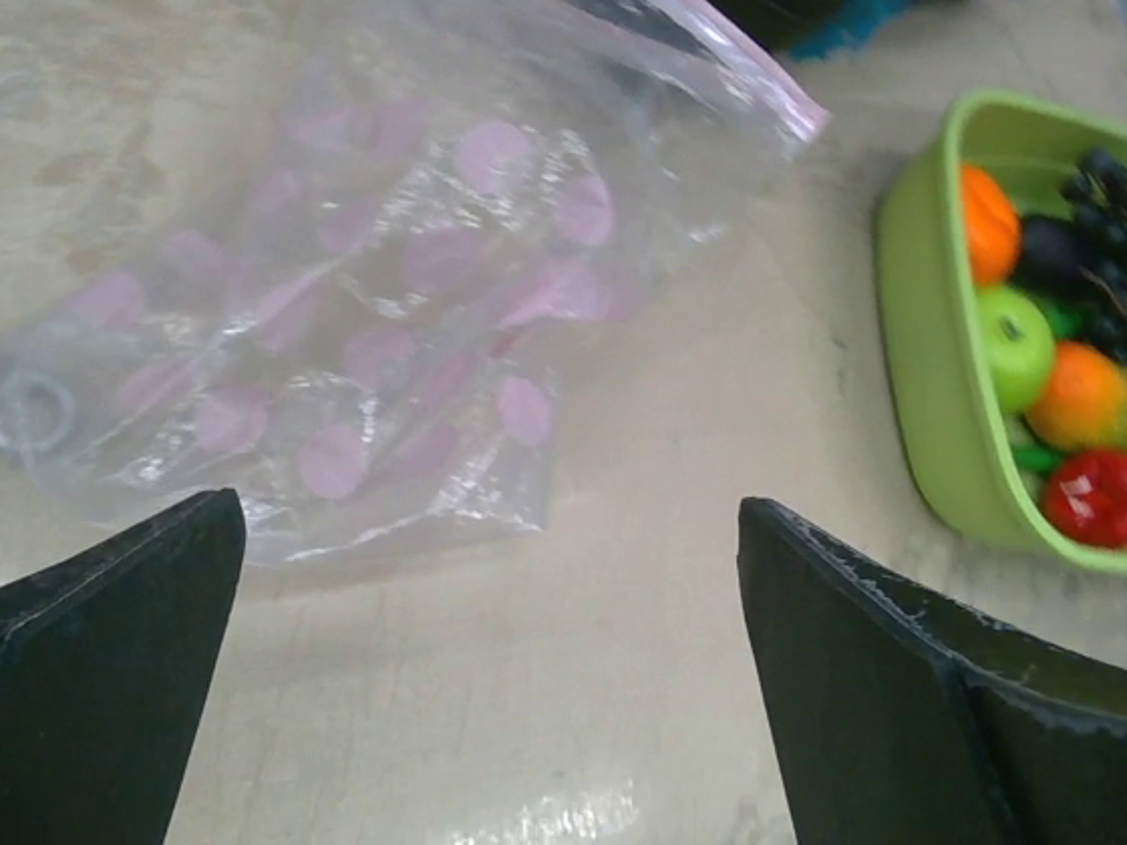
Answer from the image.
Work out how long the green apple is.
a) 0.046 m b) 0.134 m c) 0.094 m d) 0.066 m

d

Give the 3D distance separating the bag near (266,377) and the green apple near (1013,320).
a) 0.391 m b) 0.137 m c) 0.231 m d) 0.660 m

a

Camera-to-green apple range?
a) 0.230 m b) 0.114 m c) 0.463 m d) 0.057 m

c

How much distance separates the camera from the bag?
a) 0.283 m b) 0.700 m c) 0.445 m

a

